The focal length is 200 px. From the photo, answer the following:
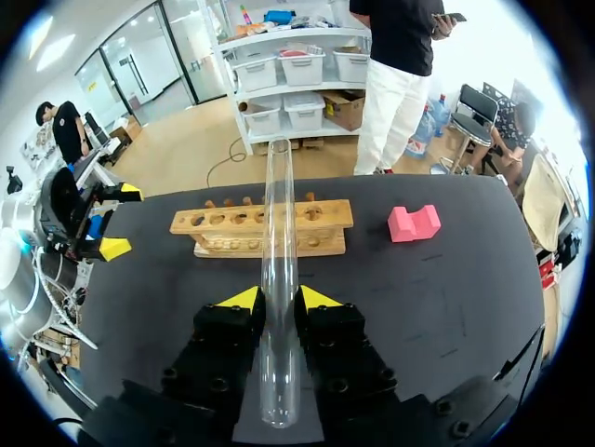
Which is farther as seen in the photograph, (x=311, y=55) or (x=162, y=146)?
(x=162, y=146)

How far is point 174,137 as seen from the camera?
2.244 metres

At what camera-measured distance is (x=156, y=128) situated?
2642 millimetres

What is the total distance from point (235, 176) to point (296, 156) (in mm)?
524

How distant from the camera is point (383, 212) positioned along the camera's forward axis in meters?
0.308

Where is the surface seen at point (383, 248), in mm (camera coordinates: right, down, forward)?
(151, 48, 274)

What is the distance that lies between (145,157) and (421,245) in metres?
2.992

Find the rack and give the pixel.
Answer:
(259,227)

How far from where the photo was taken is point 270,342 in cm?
9.0

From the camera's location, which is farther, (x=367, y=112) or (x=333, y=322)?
(x=367, y=112)

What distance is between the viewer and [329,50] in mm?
1026

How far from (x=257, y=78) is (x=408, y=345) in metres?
1.477

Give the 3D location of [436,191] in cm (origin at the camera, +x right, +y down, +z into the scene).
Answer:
(31.1, -5.2, 31.5)

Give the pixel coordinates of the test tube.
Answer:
(280, 214)

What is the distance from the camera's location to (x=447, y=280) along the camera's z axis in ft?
0.720

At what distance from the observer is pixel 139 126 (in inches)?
110.11

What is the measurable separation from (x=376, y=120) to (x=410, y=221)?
0.808 metres

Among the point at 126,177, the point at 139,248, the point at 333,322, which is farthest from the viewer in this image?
the point at 126,177

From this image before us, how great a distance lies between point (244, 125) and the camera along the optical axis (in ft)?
4.772
